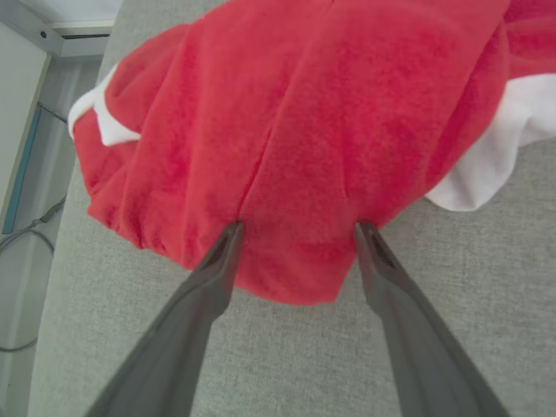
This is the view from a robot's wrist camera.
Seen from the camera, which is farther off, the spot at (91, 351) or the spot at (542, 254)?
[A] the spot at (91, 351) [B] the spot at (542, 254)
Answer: [A]
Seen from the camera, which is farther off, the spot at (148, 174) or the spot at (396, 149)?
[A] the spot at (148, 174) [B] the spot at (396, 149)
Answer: [A]
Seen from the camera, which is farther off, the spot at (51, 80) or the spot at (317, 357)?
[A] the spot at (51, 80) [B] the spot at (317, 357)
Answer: [A]
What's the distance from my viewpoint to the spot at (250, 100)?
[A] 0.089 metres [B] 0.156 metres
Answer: [A]
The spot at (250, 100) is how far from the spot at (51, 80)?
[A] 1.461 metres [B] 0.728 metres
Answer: [B]
